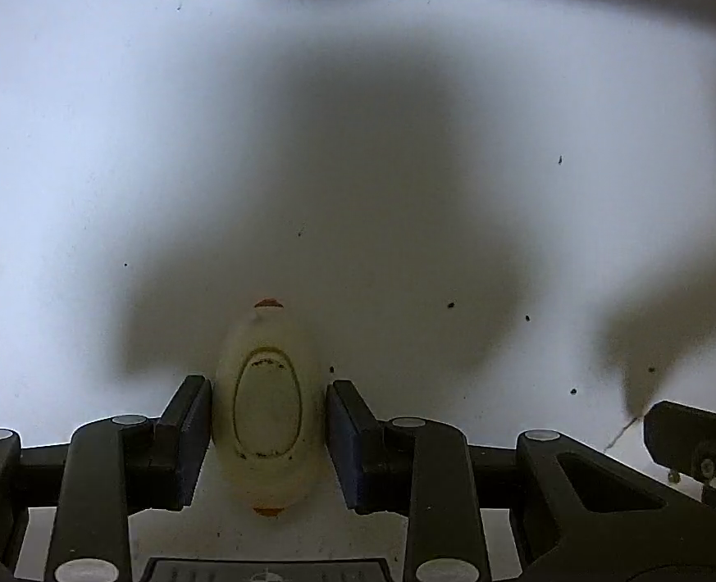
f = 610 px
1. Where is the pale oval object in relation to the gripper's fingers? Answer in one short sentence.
It is between the two black gripper fingers.
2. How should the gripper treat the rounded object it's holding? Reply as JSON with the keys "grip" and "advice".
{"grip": "gentle, from both sides", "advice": "Keep the pads level on its curved sides so it doesn't slip or roll."}
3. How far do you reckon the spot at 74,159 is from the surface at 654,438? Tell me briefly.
Approximately 19.1 centimetres.
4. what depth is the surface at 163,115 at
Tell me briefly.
Roughly 17.5 centimetres.
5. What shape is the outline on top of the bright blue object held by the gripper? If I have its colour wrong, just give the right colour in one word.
Cream
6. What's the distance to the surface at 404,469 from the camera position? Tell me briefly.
Close to 10.3 centimetres.
